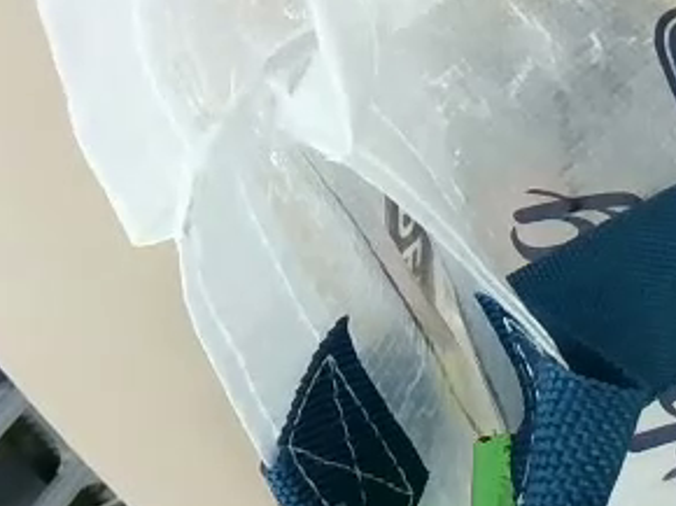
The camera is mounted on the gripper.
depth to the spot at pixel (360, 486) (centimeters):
14
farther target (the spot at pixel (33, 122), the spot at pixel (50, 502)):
spot at pixel (50, 502)
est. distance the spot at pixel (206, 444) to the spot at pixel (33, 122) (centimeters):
24
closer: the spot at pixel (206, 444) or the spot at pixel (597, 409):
spot at pixel (597, 409)
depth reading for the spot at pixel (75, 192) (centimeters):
49
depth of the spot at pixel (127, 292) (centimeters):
51
